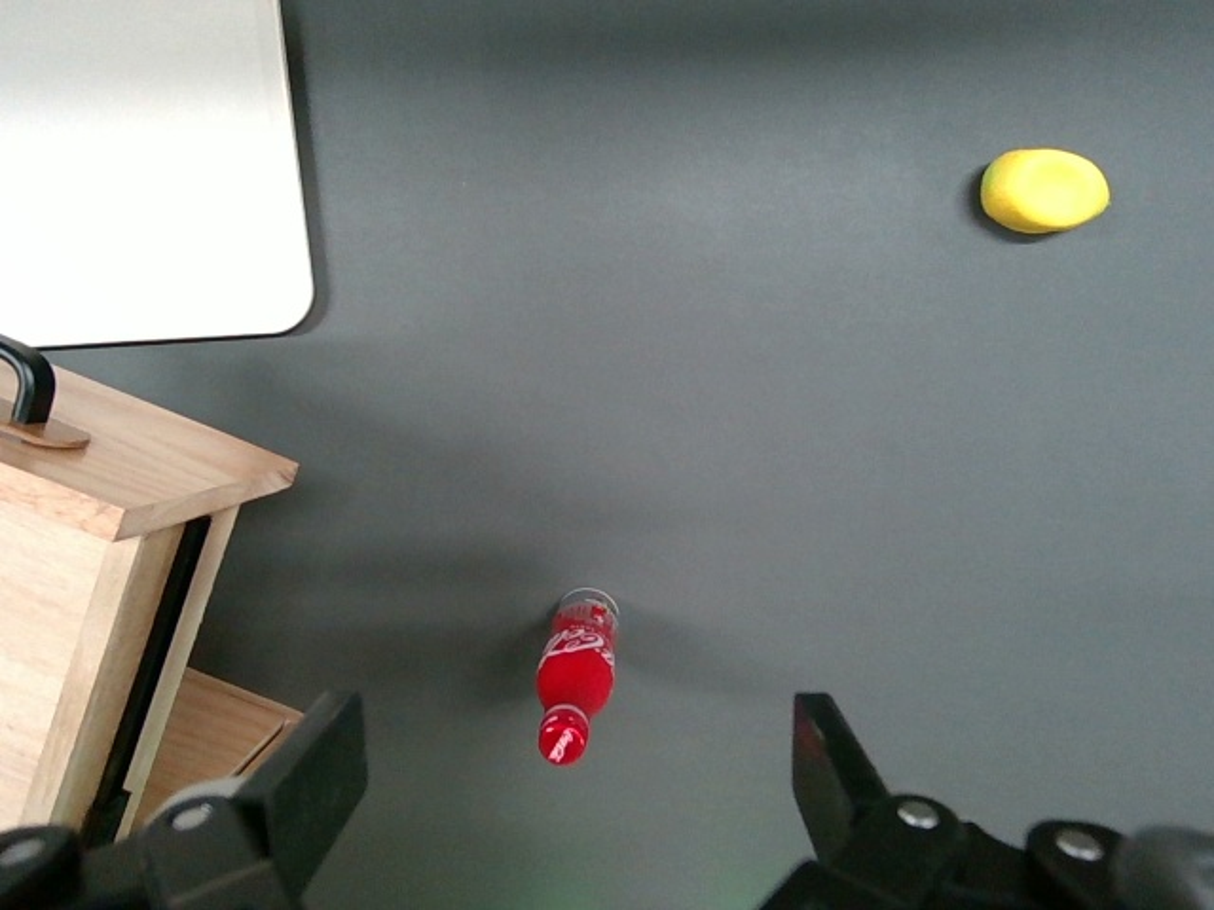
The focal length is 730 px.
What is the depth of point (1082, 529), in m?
0.584
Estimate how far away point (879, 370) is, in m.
0.568
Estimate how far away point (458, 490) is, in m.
0.591
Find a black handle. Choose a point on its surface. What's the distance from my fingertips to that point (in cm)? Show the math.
Where the fingertips would meet: pixel (570, 706), depth ≈ 15.5 cm
Black handle: pixel (35, 378), depth ≈ 31.7 cm
Ahead = object depth - fingertip depth = 31.7 - 15.5 = 16.2 cm
Right of the fingertips ≈ -24.5 cm
Down from the fingertips ≈ -8.7 cm
Total distance = √(ahead² + right² + down²) = √(16.2² + (-24.5)² + (-8.7)²) = 30.6 cm
